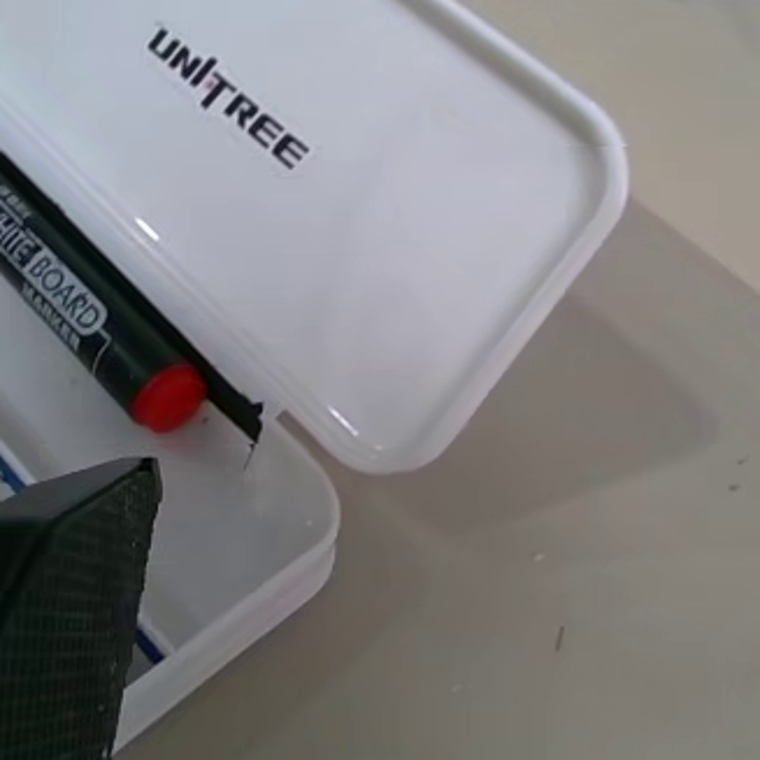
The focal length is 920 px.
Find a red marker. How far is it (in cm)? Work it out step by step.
Position in the image: (140, 370)
Endpoints: (10, 281), (64, 233)
Apparent size = √((64 − 10)² + (281 − 233)²) = 72 px
Actual size ≈ 1.7 cm
Depth = focal length × actual size ÷ apparent size = 920 × 1.7 ÷ 72 = 21.7 cm
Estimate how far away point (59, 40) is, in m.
0.235
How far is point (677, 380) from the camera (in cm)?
26.4
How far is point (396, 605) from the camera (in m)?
0.203
